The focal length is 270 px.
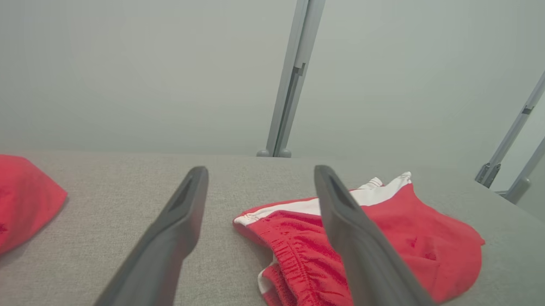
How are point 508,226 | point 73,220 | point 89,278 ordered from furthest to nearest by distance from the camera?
point 508,226
point 73,220
point 89,278

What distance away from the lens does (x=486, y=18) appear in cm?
79.3

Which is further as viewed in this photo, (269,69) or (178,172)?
(269,69)

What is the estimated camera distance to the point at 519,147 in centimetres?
103.4

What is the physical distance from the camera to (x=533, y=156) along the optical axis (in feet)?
3.29

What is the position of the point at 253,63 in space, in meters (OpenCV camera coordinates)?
(-0.047, -0.218, 0.654)

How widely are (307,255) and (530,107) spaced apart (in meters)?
1.23

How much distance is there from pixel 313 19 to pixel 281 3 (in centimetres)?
9.8

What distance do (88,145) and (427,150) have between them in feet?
3.46

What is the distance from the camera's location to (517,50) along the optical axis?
878mm

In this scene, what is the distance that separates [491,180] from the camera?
1.10 m

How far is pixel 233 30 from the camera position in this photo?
60.5 centimetres

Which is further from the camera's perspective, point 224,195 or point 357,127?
point 357,127

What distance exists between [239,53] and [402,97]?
0.53m

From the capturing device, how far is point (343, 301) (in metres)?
0.19

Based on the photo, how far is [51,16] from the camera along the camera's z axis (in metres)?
0.48

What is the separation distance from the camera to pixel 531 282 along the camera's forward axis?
1.028 ft

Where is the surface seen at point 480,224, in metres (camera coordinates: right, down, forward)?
(0.324, 0.112, 0.414)

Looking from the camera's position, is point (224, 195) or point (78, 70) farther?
point (78, 70)

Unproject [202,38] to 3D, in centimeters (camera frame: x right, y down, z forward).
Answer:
(-15.6, -25.5, 58.9)

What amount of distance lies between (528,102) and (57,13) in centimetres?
144.6

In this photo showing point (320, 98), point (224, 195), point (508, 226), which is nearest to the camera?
point (224, 195)

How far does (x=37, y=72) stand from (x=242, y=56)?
424 millimetres
